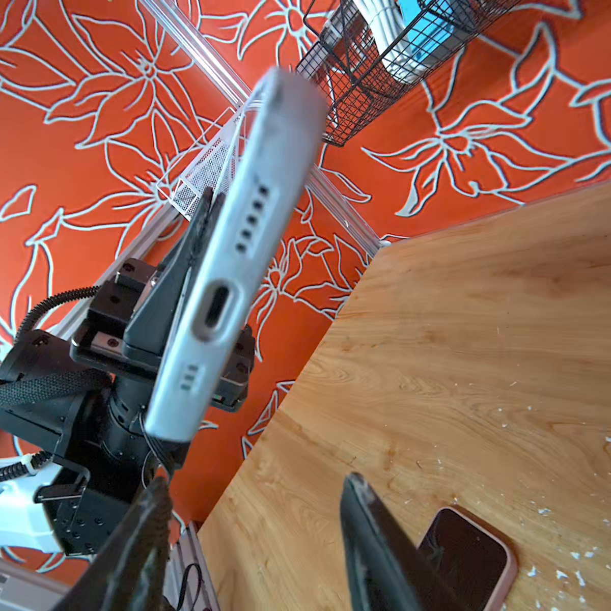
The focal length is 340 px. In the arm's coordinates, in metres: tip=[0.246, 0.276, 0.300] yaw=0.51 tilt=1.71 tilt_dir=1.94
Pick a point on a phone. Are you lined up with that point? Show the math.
Phone: at (474, 561)
Spot straight below the gripper: below the image
Gap right in the image ≈ -0.021 m
Gap up in the image ≈ 0.140 m
Image right, in the arm's axes = (cos(yaw), sin(yaw)) = (cos(0.51), sin(0.51)) = (0.873, 0.488)
Image up, in the arm's axes = (-sin(yaw), cos(yaw)) = (-0.488, 0.873)
Move = gap right * image right + gap up * image up = -0.021 * (0.873, 0.488) + 0.140 * (-0.488, 0.873) = (-0.087, 0.112) m
Target = tip + move = (0.246, 0.276) + (-0.087, 0.112) = (0.159, 0.388) m
Length of the move = sqrt((-0.087)^2 + 0.112^2) = 0.142 m
Lined up (within 0.02 m)? 0.142 >= 0.02, so no
